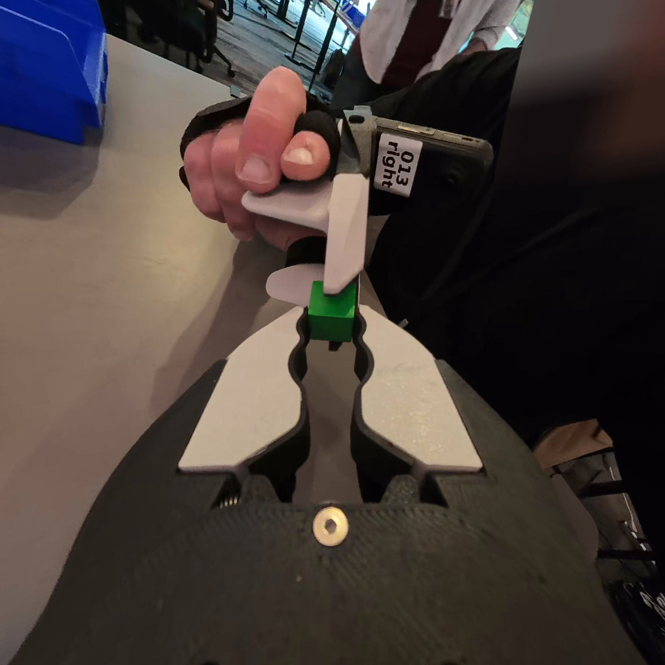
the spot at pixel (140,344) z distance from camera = 22.7 centimetres.
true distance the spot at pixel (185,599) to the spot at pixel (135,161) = 43.7 centimetres.
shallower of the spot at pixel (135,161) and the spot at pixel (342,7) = The spot at pixel (135,161).
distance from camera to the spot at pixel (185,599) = 4.1 centimetres.
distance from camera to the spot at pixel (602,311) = 24.6 centimetres.
